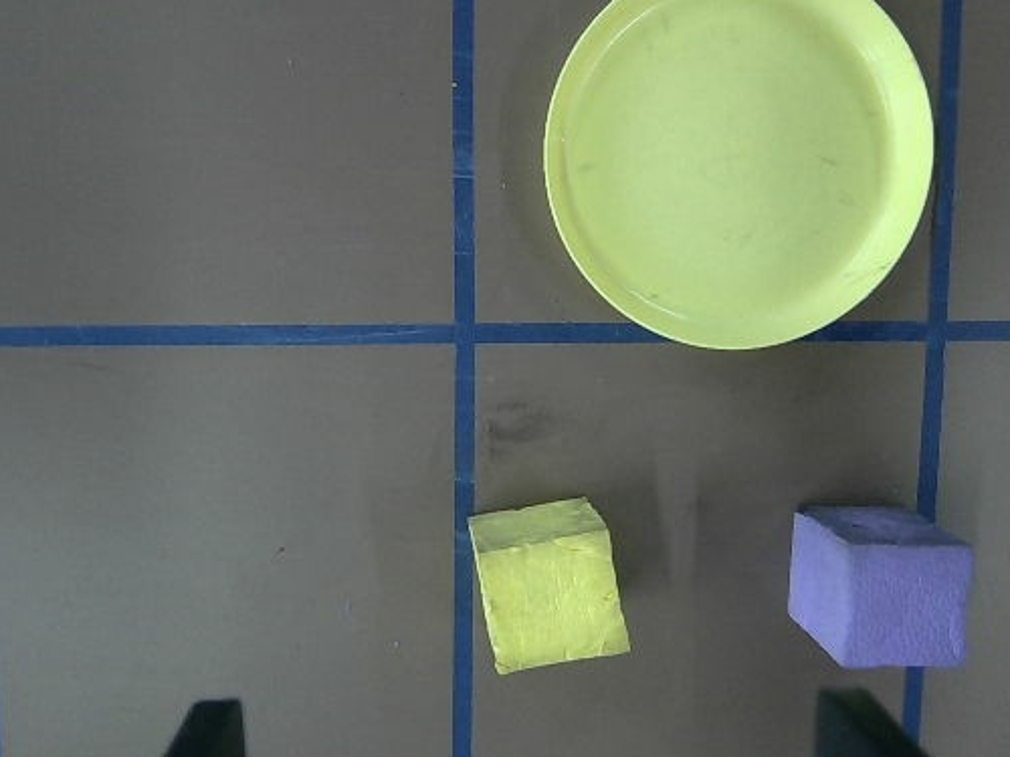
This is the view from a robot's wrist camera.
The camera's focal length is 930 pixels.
Should the robot plan a wider path for the purple block at 881,578 than for the yellow plate at 738,150?
no
To drop the purple block at 881,578 out of the shot soonest, which way should the camera pan, left or right?
left
Of two statements, 'the yellow plate at 738,150 is left of the centre' and 'the yellow plate at 738,150 is right of the centre', which is true, the second or the first?
the second
Which would hide a larger part of the camera image when carried close to the lens, the purple block at 881,578 or the yellow plate at 738,150?
the yellow plate
